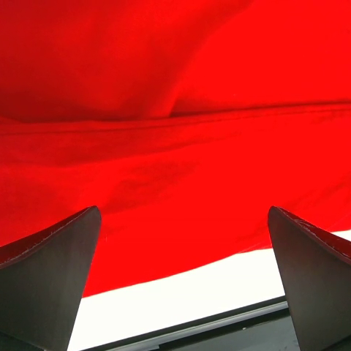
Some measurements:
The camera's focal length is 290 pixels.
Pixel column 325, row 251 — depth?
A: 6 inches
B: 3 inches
B
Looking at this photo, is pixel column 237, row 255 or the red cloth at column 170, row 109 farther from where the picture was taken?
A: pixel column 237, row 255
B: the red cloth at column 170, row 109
A
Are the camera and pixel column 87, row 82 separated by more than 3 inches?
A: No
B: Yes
B
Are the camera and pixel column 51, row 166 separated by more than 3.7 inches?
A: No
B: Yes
B
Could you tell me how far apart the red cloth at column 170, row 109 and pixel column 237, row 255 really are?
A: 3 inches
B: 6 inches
B
